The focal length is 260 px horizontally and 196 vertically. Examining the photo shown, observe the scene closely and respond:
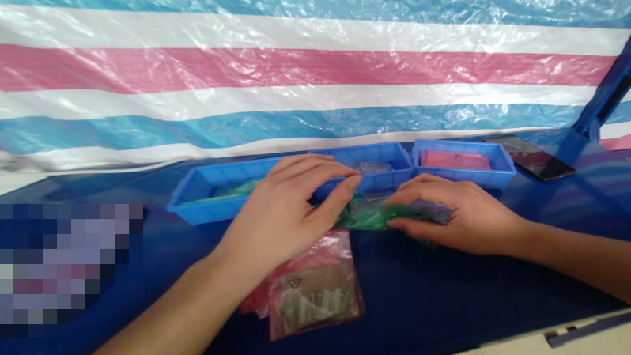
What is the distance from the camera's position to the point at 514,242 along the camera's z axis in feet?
0.659

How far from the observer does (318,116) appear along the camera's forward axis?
0.485 metres

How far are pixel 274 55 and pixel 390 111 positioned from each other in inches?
8.87

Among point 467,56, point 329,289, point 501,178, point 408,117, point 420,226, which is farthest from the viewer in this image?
point 408,117

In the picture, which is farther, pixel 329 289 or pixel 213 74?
pixel 213 74

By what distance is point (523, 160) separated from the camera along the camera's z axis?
0.531m

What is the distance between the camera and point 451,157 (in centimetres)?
37.7

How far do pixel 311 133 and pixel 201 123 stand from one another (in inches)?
6.64

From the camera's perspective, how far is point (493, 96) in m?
0.421

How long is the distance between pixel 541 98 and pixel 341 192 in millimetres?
502

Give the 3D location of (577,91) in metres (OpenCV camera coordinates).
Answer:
(0.510, -0.225, 0.363)

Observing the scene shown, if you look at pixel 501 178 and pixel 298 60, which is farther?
pixel 298 60

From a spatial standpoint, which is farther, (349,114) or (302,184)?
(349,114)

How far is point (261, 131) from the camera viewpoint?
20.79 inches

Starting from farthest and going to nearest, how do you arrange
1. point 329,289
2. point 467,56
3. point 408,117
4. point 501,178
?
point 408,117, point 467,56, point 501,178, point 329,289

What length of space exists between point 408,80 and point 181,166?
0.456 m

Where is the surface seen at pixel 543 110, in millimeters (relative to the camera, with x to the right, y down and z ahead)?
(474, -186, 418)

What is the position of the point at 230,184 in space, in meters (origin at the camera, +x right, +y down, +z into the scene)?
(-0.119, 0.012, 0.457)

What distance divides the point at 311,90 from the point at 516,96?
0.406m

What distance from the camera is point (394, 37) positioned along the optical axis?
37.3cm

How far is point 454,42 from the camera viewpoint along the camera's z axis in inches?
14.42

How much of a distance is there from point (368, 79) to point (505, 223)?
0.374 m

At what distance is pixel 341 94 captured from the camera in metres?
0.454
